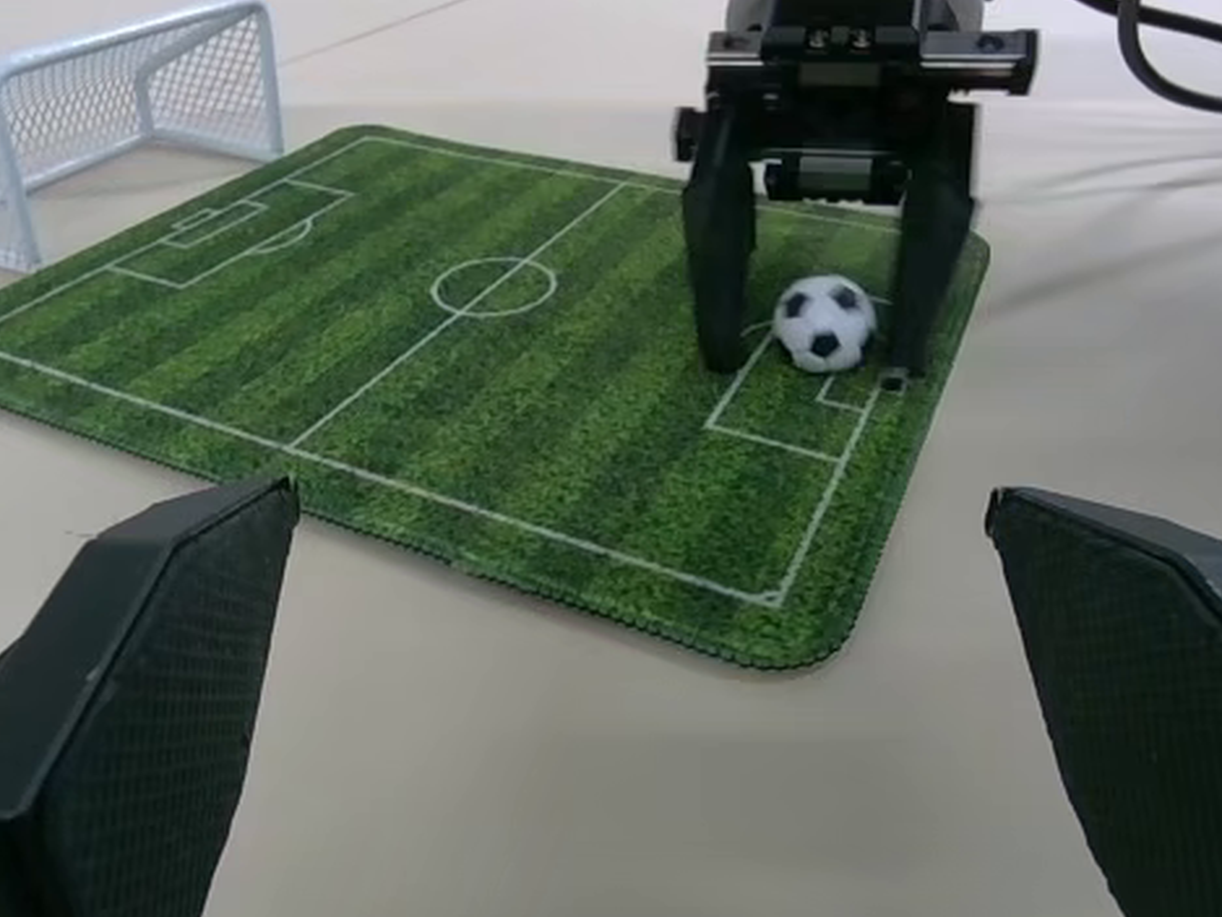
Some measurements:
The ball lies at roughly 234 millimeters from the camera.
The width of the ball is 24 millimeters.
